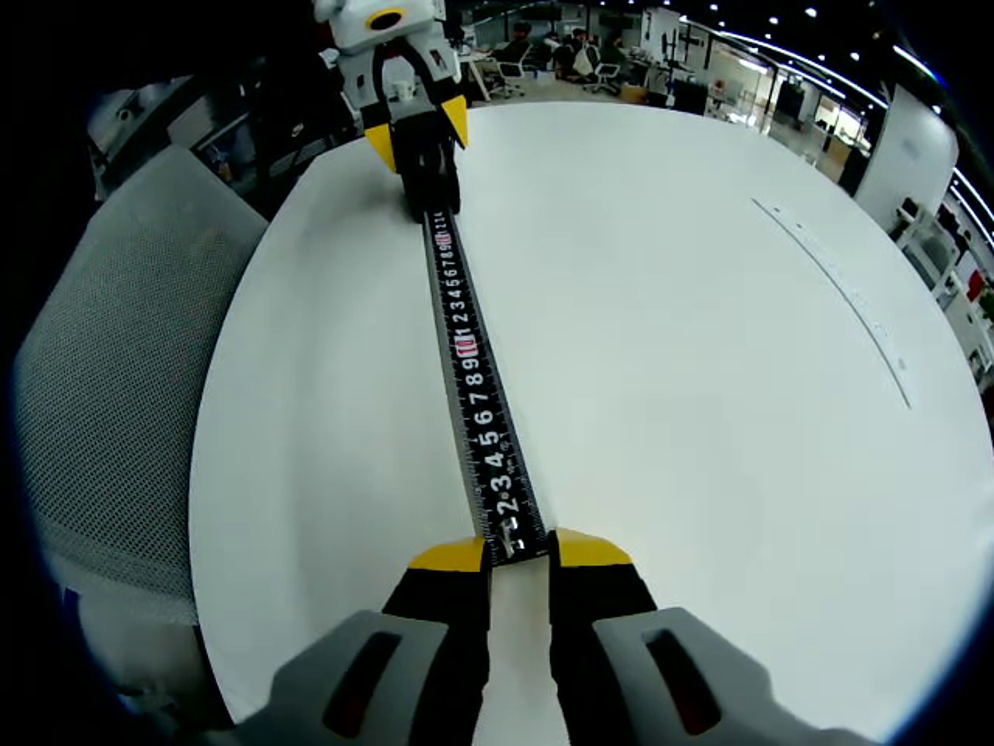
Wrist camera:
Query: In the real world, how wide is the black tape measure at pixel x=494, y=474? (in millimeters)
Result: 24 millimeters
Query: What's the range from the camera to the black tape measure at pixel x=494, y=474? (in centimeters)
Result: Roughly 12.6 centimeters from the viewpoint.
